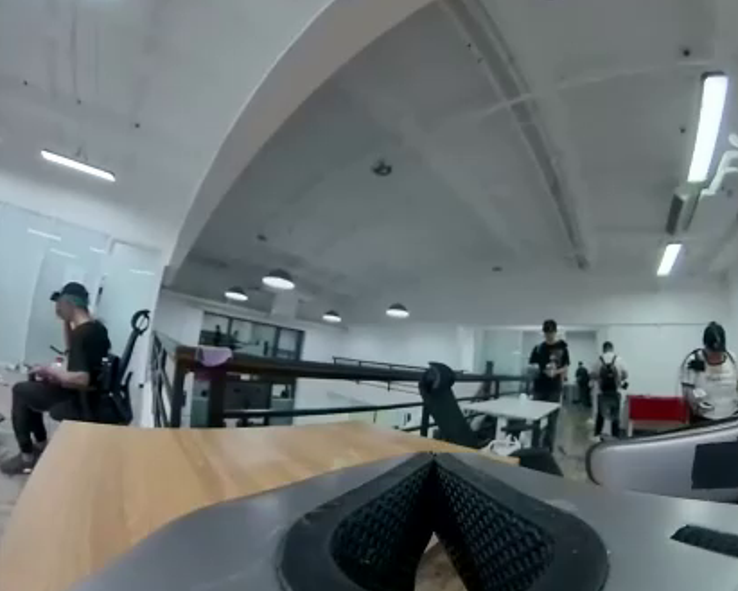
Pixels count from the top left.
At what distance from the camera does pixel <650, 198> appear in cm? Relative to the camera, pixel <650, 198> sits at a depth of 230 centimeters.
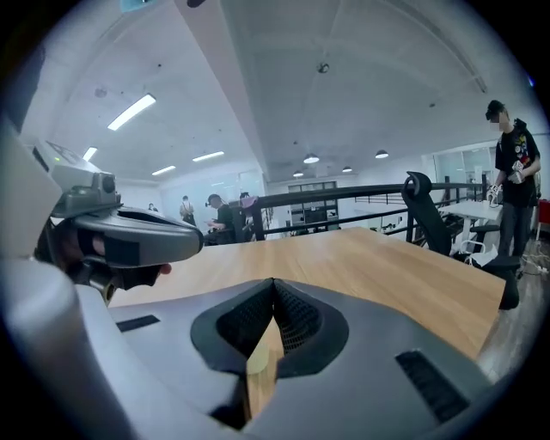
At what distance from the camera does pixel <221, 134> appear in cm? Relative to the camera, pixel <221, 134> sits at a depth of 372 centimeters.
